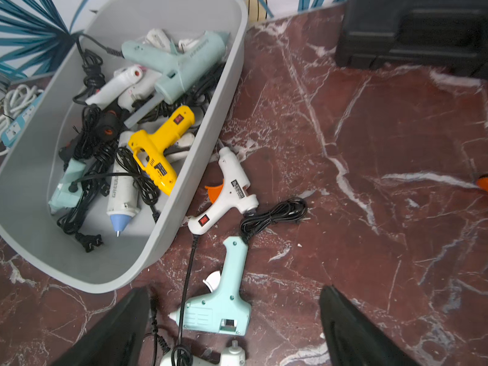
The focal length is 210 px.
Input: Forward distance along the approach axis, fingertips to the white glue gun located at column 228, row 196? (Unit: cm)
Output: Roughly 20.4 cm.
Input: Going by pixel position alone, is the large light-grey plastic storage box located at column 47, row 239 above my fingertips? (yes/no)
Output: Yes.
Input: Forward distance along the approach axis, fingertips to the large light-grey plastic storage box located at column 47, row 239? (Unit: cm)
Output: Roughly 18.5 cm.
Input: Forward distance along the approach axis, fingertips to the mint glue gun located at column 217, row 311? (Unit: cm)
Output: Roughly 10.3 cm.
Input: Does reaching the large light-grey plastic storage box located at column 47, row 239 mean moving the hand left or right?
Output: Left.
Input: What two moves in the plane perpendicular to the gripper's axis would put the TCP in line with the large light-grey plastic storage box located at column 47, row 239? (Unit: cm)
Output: 29.4 cm to the left and 13.4 cm down.
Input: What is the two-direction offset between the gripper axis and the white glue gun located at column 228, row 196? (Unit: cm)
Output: 0.8 cm to the left and 7.0 cm down.
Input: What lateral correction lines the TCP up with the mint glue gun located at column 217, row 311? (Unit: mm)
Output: 20 mm to the left.
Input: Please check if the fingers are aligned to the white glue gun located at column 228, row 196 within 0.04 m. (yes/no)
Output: No.
